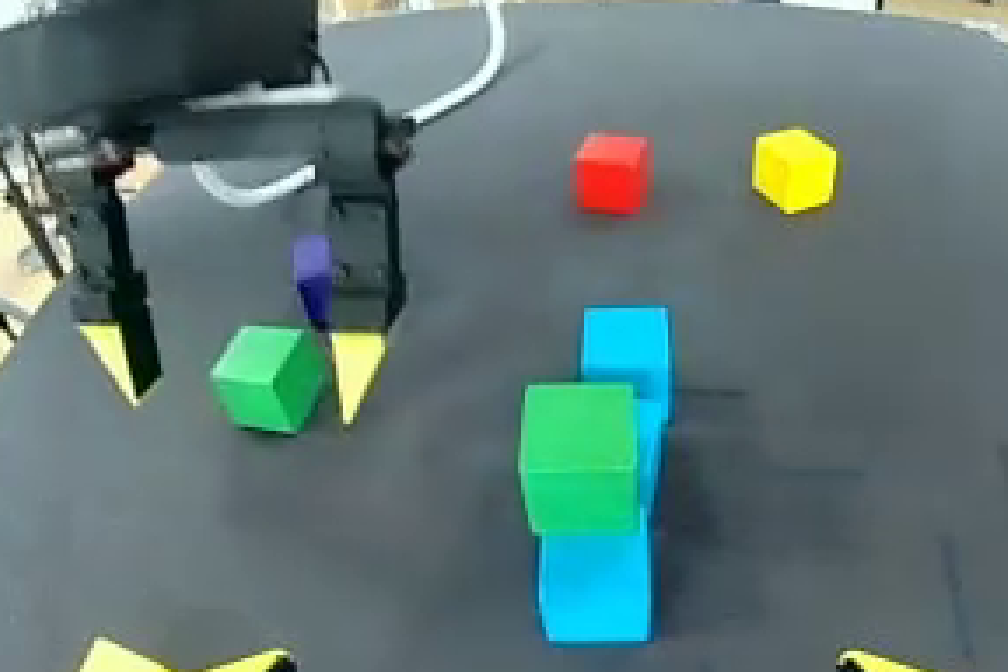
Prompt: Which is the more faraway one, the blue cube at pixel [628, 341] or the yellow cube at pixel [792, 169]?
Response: The yellow cube.

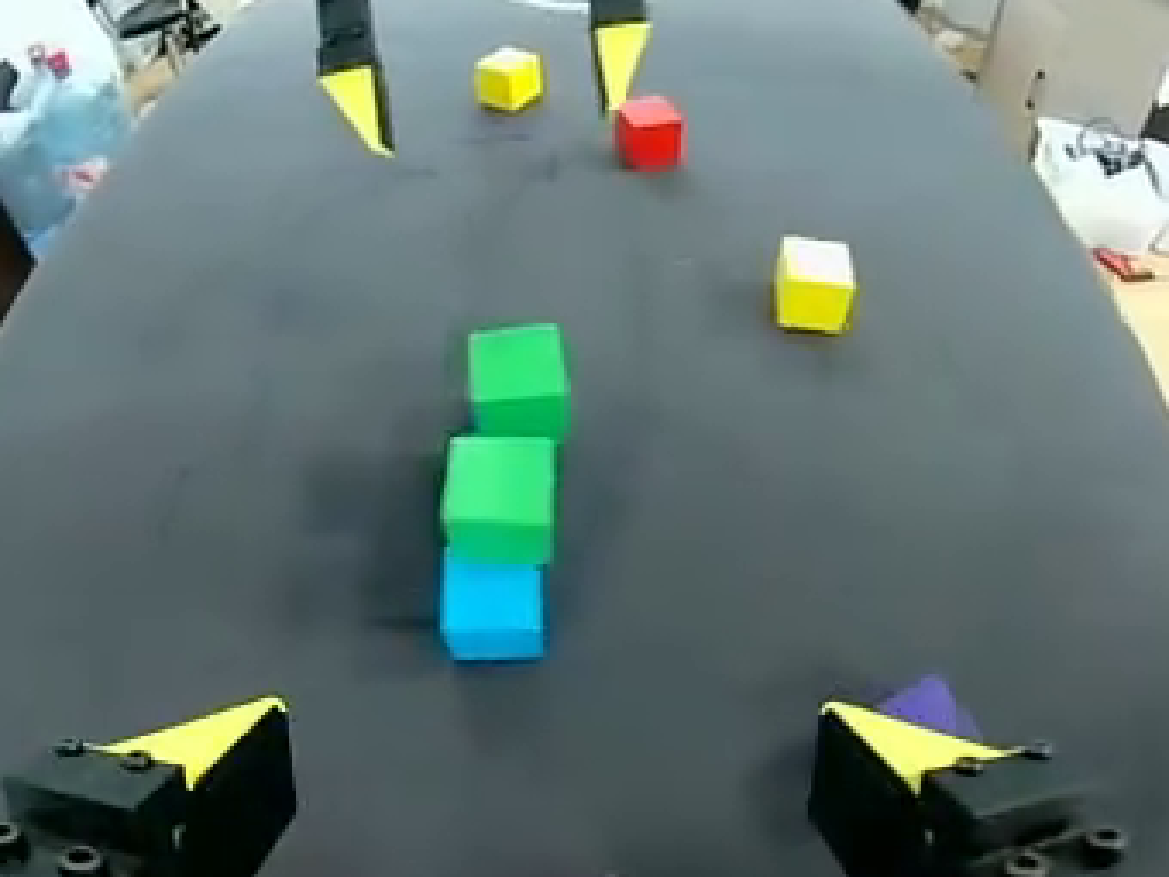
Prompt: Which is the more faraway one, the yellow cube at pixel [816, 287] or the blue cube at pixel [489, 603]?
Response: The yellow cube.

